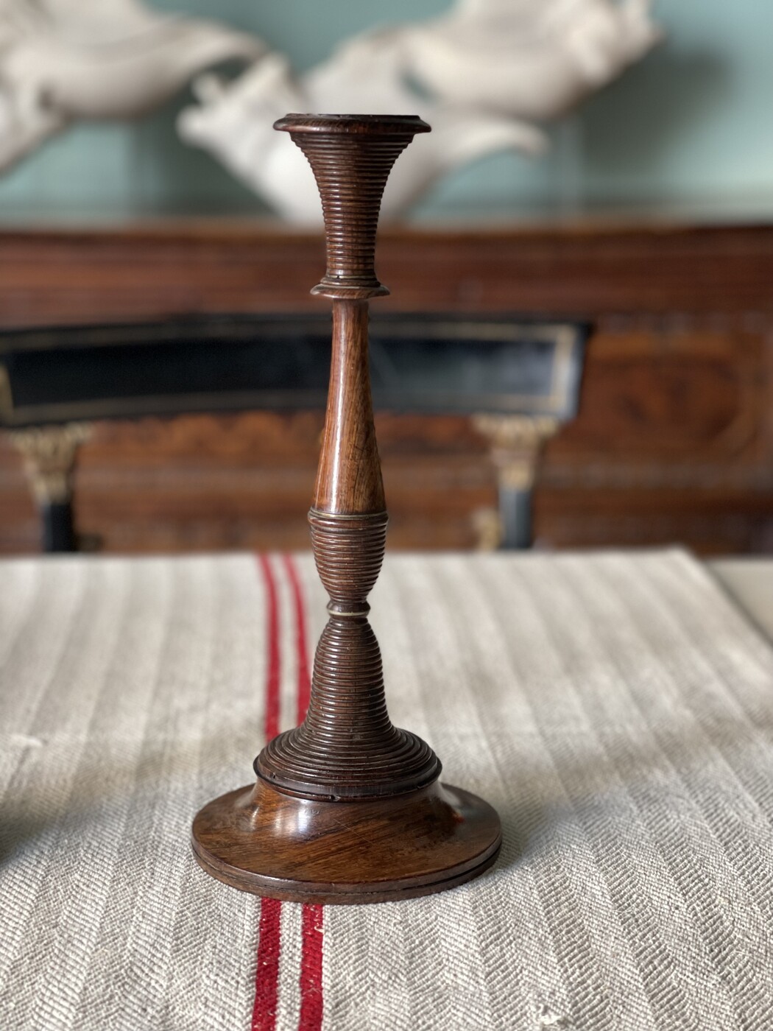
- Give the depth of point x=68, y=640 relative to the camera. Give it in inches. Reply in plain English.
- Its depth is about 39.2 inches.
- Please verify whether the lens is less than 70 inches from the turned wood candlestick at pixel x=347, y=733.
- Yep.
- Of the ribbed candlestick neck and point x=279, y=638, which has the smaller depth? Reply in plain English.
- The ribbed candlestick neck, it seems.
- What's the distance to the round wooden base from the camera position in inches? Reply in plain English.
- Its depth is about 28.4 inches.
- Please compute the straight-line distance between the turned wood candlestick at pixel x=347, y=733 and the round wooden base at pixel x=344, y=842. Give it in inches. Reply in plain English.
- Close to 1.6 inches.
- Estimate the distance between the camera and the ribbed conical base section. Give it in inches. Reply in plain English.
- Somewhere near 29.1 inches.
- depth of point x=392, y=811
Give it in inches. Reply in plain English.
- It's roughly 28.8 inches from the lens.
